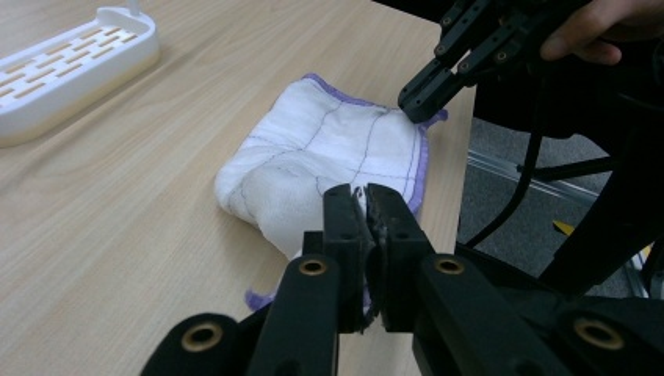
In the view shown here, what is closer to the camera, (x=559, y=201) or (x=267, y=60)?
(x=267, y=60)

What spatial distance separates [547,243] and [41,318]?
46.23 inches

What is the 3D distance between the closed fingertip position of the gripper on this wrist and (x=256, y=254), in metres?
0.107

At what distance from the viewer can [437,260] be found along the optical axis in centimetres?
7.3

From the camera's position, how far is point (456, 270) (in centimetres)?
7.0

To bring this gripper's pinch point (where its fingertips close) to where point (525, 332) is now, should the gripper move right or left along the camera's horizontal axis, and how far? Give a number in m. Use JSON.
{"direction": "right", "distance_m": 0.020}

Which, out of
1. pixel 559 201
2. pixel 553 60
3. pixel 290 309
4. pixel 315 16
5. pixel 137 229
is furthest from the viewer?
pixel 559 201

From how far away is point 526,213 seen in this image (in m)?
1.084

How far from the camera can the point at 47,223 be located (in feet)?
0.620

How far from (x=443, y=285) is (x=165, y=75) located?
29.9cm

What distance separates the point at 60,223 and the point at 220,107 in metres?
0.136

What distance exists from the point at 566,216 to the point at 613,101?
0.969 metres

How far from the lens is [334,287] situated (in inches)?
2.56

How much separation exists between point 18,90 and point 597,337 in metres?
0.325

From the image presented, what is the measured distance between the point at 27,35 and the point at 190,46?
0.130 metres

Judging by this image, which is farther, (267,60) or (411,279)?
(267,60)

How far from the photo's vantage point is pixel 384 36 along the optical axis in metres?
0.407

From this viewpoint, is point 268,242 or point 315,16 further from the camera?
point 315,16

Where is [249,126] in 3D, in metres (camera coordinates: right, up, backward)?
(-0.065, 0.049, -0.268)

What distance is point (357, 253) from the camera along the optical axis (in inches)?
3.16

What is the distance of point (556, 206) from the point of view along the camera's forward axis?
3.695 feet

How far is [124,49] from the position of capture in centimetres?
26.0

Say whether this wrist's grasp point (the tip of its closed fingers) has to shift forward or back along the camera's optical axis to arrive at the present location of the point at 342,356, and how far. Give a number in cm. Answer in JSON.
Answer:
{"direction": "forward", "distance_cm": 6.0}

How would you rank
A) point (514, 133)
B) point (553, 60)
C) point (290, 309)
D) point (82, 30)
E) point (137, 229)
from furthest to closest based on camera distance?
1. point (514, 133)
2. point (82, 30)
3. point (553, 60)
4. point (137, 229)
5. point (290, 309)

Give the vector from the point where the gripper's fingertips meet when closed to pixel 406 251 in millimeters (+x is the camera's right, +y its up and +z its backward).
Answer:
(7, -7, 36)

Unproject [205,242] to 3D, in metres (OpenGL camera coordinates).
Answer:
(-0.074, -0.032, -0.199)

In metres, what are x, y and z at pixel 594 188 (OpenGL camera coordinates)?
(0.907, -0.002, -1.166)
